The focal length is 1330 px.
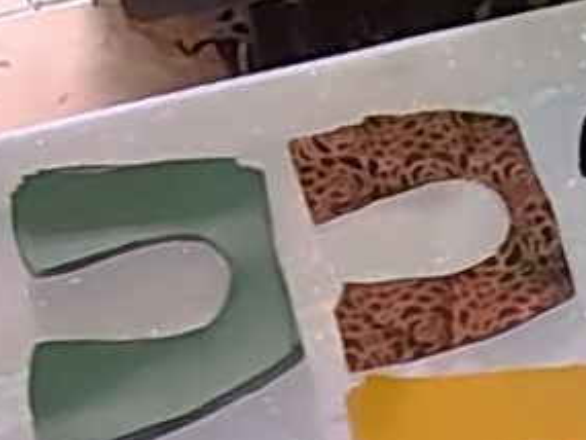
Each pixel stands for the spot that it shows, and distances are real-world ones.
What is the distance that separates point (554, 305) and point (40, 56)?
49.14 inches

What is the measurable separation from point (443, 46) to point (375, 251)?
0.445 ft

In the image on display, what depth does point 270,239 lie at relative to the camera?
27.70 inches

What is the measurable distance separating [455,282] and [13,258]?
23.2cm

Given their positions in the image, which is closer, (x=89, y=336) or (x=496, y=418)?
(x=496, y=418)

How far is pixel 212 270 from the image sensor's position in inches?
27.33

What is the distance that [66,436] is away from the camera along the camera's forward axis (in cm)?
64.5

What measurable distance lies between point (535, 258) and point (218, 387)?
0.569 ft

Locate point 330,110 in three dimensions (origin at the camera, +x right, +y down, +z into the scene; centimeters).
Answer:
(2.0, -6.1, 73.4)

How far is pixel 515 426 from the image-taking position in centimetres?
61.1

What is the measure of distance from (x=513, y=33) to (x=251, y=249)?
0.197 metres

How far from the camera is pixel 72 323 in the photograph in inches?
26.85

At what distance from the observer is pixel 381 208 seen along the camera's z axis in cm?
70.9

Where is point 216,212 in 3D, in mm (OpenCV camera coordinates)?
(-40, -4, 711)

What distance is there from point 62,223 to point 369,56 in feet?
0.636

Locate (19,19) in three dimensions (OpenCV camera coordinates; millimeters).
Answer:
(-370, -272, 1823)

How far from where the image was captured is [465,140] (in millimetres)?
718

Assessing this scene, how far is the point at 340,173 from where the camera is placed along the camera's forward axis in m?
0.718

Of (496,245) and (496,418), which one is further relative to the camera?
(496,245)

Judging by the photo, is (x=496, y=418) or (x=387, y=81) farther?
(x=387, y=81)

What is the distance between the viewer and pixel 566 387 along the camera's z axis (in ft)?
2.032
